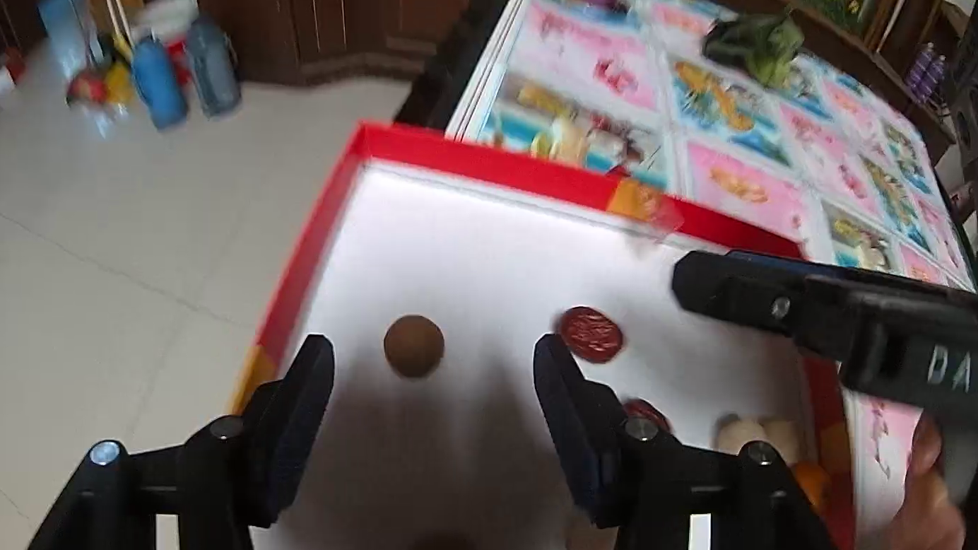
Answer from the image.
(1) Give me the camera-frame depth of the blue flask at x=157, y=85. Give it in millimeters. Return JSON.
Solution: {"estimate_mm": 1165}
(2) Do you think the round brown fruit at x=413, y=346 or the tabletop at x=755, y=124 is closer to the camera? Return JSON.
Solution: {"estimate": "round brown fruit"}
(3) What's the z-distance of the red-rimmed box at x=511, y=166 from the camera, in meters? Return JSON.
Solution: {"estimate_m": 0.191}
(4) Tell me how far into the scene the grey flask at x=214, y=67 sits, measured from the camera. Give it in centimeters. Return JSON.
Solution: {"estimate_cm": 121.3}
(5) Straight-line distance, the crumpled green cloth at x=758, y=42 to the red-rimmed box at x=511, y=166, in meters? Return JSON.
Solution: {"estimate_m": 0.355}
